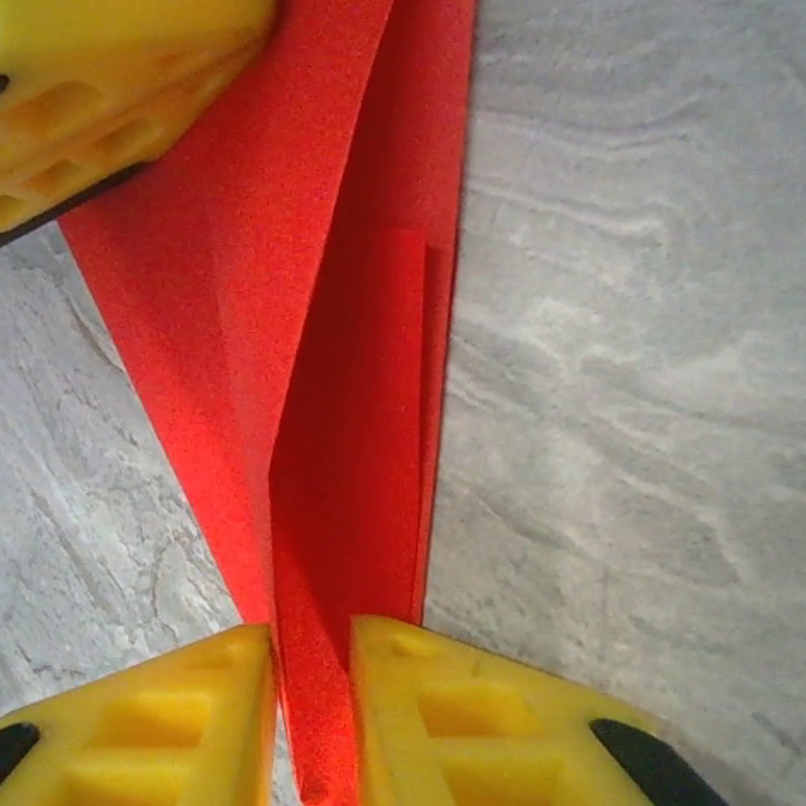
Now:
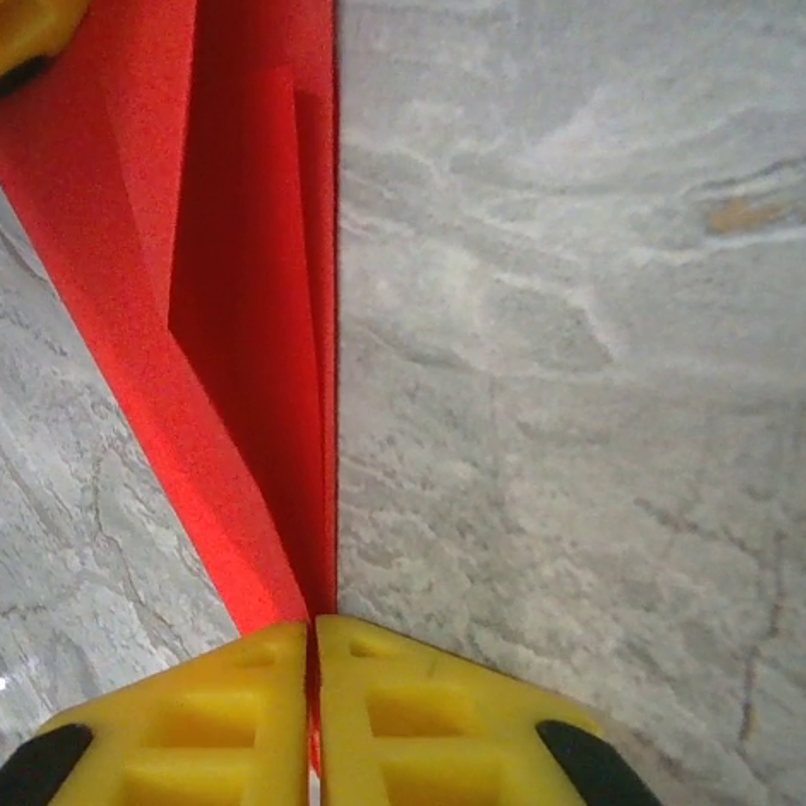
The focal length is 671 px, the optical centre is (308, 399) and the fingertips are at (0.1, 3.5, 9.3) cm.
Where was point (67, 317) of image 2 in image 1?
[141, 410]
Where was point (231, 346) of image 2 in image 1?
[324, 479]
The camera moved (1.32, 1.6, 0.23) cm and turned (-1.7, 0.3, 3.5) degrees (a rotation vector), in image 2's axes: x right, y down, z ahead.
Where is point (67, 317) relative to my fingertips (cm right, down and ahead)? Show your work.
In image 1: (141, 410)
Lens distortion: small
Without the rotation = (141, 410) rotated by (1.7, -0.3, -3.5) degrees = (138, 400)
Parallax in y = 400 - 317 = 83 px
Pixels from centre = 400 - 399 = 1 px
Depth = (focal length × move down - pixels from centre × move ahead) / parallax = (671 × 1.6 - 1 × 0.23) / 83 = (1073.6 - 0.23) / 83 = 1073.37 / 83 = 12.9 cm
Right of the camera = (x - centre x) × depth / focal length = (67 - 308) × 12.9 / 671 = -4.6 cm
Down from the camera = (y - centre y) × depth / focal length = (317 - 399) × 12.9 / 671 = -1.6 cm
From the fingertips = (right, down, depth) - fingertips = (-4.6, -1.6, 12.9) - (0.1, 3.5, 9.3) = (-4.7, -5.1, 3.6) cm
Would closing now pinch that exact spot? no
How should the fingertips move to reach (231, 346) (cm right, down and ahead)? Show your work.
In image 1: (324, 479)
Lens distortion: small
Without the rotation = (324, 479) rotated by (1.7, -0.3, -3.5) degrees = (325, 458)
Parallax in y = 458 - 346 = 112 px
Pixels from centre = 458 - 399 = 59 px
Depth = (focal length × move down - pixels from centre × move ahead) / parallax = (671 × 1.6 - 59 × 0.23) / 112 = (1073.6 - 13.57) / 112 = 1060.03 / 112 = 9.5 cm
Right of the camera = (x - centre x) × depth / focal length = (231 - 308) × 9.5 / 671 = -1.1 cm
Down from the camera = (y - centre y) × depth / focal length = (346 - 399) × 9.5 / 671 = -0.8 cm
From the fingertips = (right, down, depth) - fingertips = (-1.1, -0.8, 9.5) - (0.1, 3.5, 9.3) = (-1.2, -4.3, 0.2) cm
Would closing now pinch that exact spot? no
